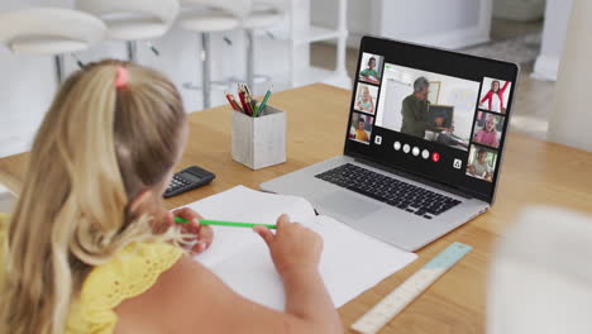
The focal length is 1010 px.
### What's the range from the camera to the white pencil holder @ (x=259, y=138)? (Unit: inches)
about 76.0 inches

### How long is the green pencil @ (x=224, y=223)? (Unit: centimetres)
about 15.9 centimetres

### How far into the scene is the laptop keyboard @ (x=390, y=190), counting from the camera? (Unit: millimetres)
about 1814 millimetres

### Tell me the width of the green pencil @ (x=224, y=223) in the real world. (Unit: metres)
about 0.006 metres

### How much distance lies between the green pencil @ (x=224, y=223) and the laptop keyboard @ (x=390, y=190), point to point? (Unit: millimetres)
about 366 millimetres

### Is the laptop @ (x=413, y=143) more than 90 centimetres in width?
no

